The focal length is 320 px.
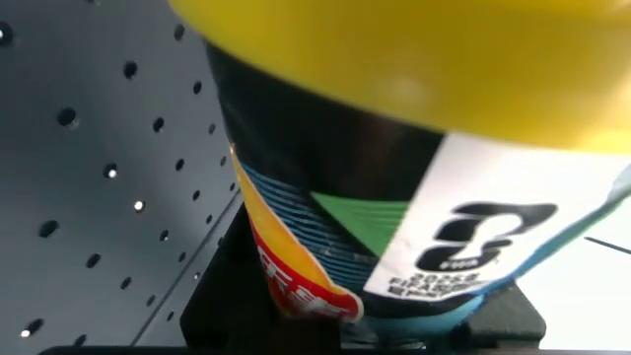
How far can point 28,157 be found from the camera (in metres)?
0.091

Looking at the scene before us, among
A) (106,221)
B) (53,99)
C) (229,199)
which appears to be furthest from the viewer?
(229,199)

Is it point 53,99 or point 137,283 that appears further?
point 137,283

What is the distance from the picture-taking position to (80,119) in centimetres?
10.2

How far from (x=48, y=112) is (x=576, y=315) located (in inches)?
11.75

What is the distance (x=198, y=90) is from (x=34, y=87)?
0.071 metres

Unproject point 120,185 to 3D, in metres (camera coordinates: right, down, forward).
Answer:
(-0.074, 0.001, 0.124)

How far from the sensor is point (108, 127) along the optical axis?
112 millimetres

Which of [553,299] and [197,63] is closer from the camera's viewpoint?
[197,63]

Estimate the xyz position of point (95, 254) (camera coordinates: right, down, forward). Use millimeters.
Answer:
(-84, 27, 123)

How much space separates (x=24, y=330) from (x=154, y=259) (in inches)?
2.11

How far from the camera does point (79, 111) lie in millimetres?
101

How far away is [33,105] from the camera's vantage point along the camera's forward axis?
89 millimetres

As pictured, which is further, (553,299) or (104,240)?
(553,299)

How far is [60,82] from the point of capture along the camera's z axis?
0.306 feet

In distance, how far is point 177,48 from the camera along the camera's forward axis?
0.132m

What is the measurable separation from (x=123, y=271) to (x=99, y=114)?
0.223ft

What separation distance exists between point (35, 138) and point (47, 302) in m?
0.057

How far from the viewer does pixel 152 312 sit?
0.164m

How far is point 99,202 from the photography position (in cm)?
11.6

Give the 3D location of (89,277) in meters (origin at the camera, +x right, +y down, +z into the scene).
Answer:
(-0.085, 0.035, 0.121)

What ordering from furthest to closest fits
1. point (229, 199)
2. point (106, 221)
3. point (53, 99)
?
1. point (229, 199)
2. point (106, 221)
3. point (53, 99)
